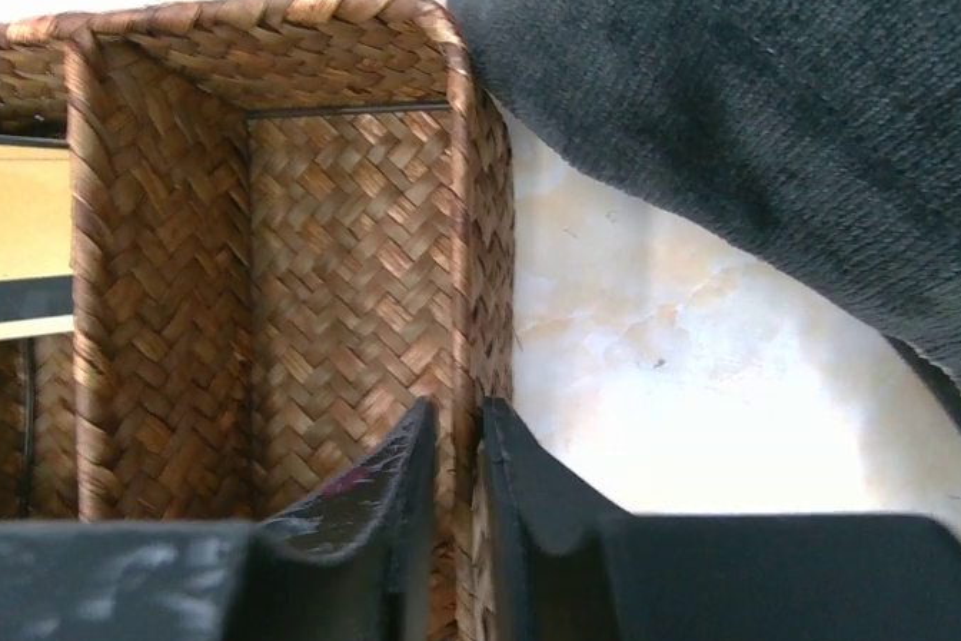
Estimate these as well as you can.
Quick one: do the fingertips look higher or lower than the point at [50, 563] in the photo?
Higher.
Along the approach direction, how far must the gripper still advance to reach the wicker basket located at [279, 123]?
About 11.2 centimeters.
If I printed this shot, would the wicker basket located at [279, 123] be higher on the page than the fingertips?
Yes.
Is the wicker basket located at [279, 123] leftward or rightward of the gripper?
Left.
